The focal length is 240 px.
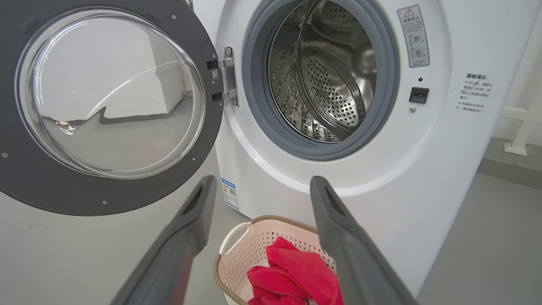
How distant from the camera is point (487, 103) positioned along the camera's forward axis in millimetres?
291

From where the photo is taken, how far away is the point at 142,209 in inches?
32.13

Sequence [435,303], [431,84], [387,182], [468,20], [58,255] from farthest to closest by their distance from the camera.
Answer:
1. [58,255]
2. [435,303]
3. [387,182]
4. [431,84]
5. [468,20]

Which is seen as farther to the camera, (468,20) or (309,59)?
(309,59)

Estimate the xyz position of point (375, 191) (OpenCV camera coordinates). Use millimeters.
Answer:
(182, 67, 432)

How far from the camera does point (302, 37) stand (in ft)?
2.282

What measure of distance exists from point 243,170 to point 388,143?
0.378 m

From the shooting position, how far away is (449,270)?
59.7 cm

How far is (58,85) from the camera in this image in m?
0.329

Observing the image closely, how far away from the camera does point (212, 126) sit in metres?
0.562

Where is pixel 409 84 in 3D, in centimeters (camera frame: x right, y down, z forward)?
(20.0, -9.9, 35.0)

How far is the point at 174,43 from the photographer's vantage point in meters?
0.427

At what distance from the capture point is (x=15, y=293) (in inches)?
20.99

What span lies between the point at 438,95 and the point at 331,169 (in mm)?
226

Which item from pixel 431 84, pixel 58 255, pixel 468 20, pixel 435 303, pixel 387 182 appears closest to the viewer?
pixel 468 20

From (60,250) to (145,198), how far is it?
437 mm

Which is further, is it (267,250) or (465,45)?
(267,250)

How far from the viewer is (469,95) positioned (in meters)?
0.299

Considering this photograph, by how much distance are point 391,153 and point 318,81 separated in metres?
0.416

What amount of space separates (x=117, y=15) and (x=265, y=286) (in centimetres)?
56.1

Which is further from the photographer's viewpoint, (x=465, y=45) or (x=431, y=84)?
(x=431, y=84)

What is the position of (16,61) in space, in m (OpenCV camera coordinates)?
(-0.370, -0.132, 0.297)

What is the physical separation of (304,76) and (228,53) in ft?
0.996
